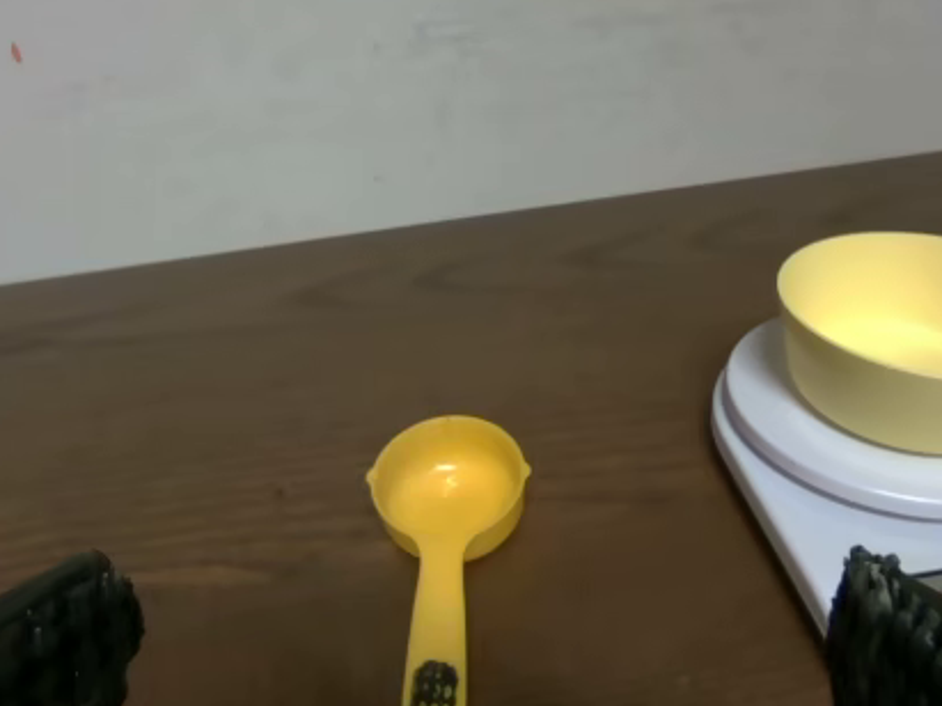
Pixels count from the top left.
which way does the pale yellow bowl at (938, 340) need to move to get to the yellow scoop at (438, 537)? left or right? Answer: left
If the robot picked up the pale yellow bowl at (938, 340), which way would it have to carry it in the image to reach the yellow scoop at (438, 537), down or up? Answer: down
